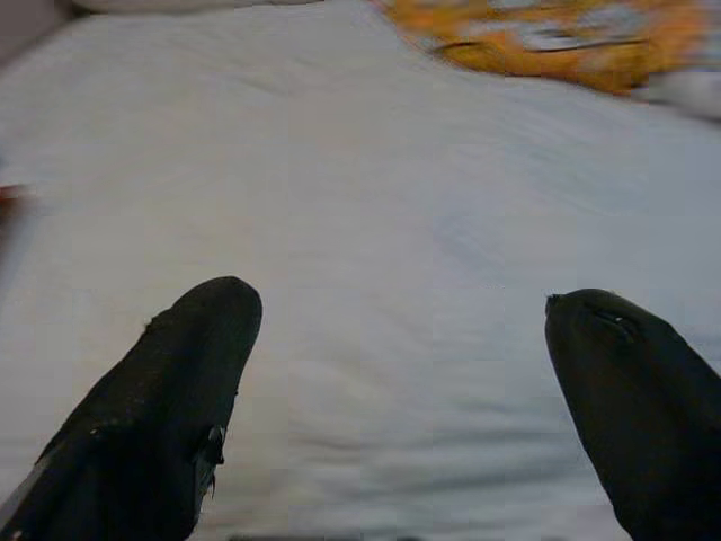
[request] From where the camera stands, is the spot at pixel column 310, row 415 or the spot at pixel column 220, row 321 closer?
[reply] the spot at pixel column 220, row 321
[request] If I'm looking through this camera, how far away is the spot at pixel column 376, row 144?
[reply] 54.9 centimetres
[request] Does the spot at pixel column 444, row 451 appear closer to the camera than the spot at pixel column 272, row 175 in this picture? True or false?
[reply] true
